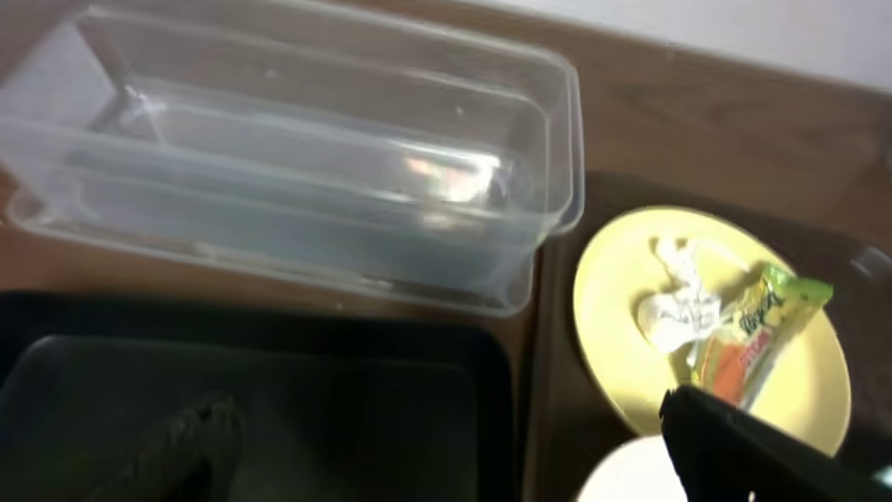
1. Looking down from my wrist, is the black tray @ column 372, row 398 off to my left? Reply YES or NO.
YES
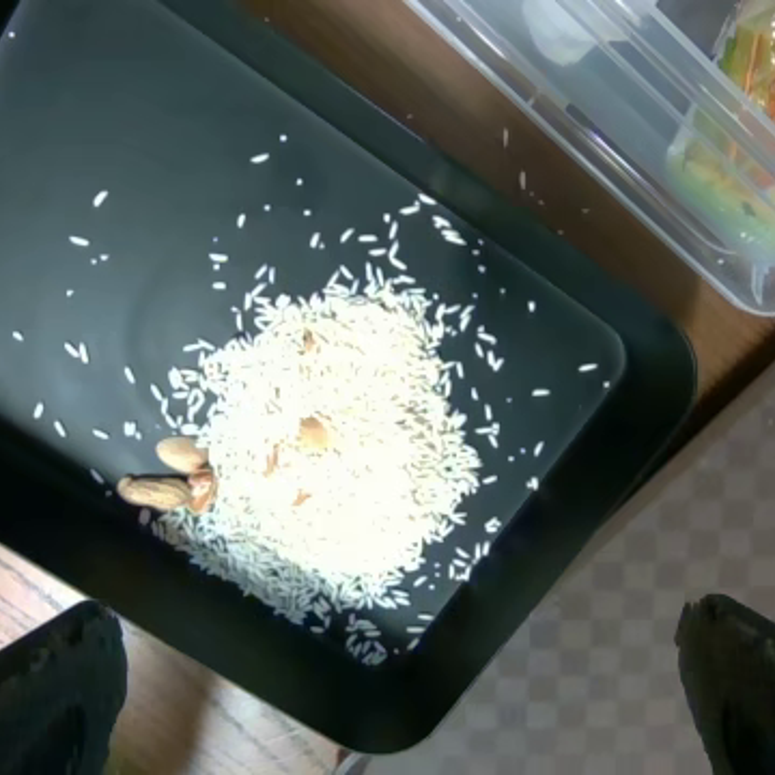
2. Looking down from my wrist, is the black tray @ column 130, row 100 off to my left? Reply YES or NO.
YES
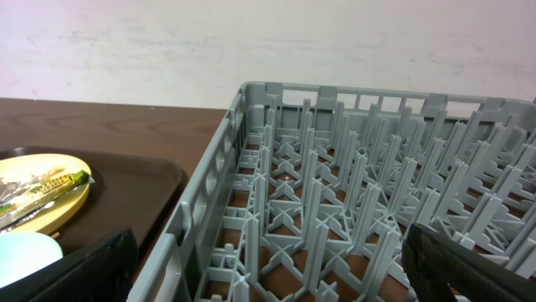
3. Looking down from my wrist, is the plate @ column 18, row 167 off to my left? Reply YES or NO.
YES
